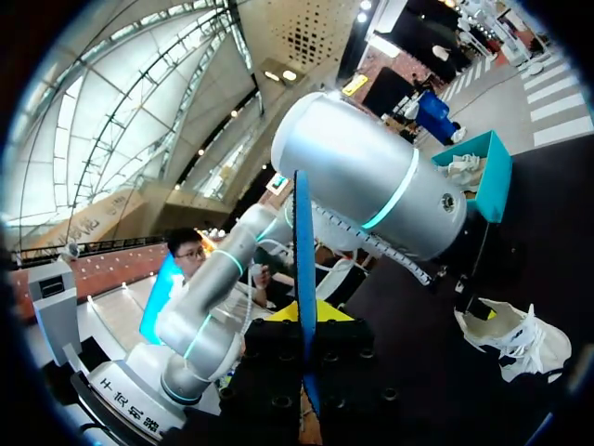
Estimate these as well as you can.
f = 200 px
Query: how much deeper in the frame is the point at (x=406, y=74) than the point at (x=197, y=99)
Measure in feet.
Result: Roughly 3.5 feet
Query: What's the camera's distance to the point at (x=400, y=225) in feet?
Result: Roughly 0.5 feet
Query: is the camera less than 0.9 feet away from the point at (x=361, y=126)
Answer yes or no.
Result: Yes
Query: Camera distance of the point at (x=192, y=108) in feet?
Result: Roughly 11.7 feet
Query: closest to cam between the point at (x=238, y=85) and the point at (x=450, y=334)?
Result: The point at (x=450, y=334)
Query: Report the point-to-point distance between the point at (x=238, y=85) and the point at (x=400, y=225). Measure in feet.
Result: Roughly 20.7 feet
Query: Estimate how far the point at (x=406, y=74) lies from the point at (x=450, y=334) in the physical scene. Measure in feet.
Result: Roughly 25.1 feet
